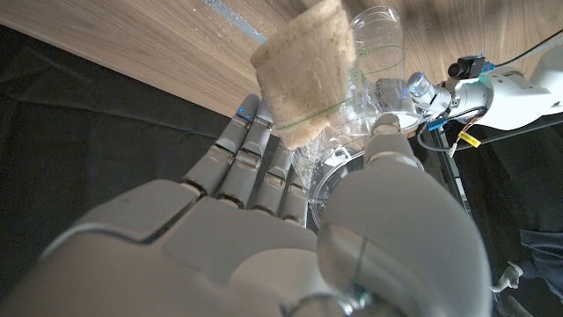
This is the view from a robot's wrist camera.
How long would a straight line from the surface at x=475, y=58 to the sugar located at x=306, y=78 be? 0.328 metres
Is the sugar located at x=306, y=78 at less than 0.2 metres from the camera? yes
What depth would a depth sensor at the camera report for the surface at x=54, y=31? 0.347 metres
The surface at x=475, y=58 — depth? 0.276 metres
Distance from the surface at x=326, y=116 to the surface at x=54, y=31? 0.533 metres
